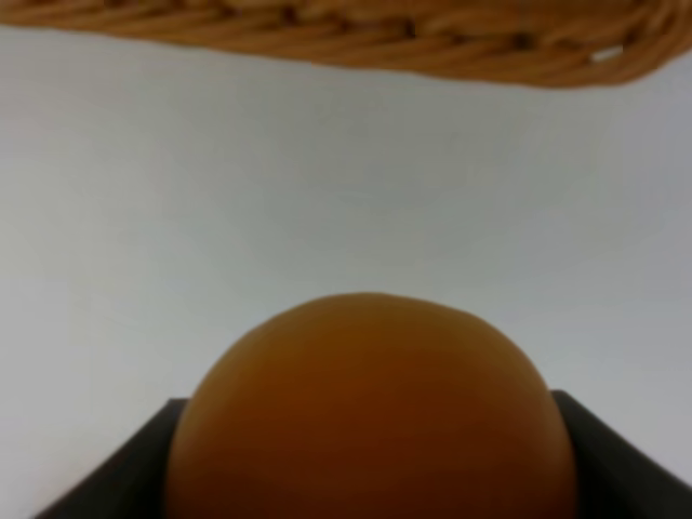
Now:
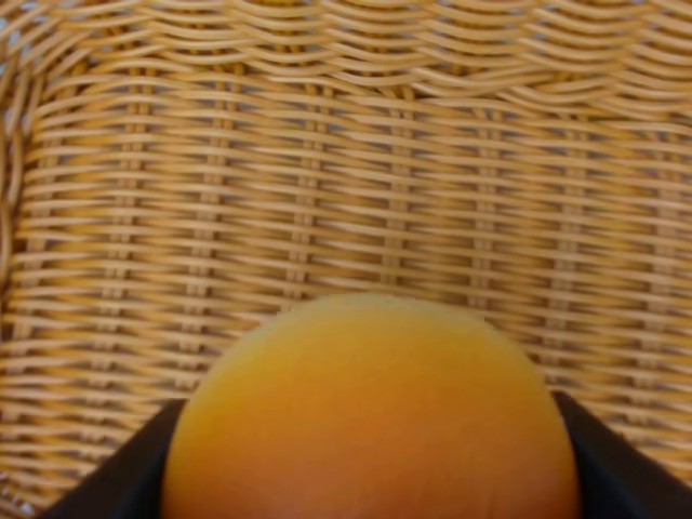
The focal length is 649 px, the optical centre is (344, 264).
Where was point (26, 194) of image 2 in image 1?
out of view
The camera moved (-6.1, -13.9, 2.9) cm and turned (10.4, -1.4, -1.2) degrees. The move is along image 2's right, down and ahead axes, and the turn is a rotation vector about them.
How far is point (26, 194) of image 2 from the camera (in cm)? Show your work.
Same point in image 1: out of view, so can't triangulate
Depth by eye ≈ 18.7 cm
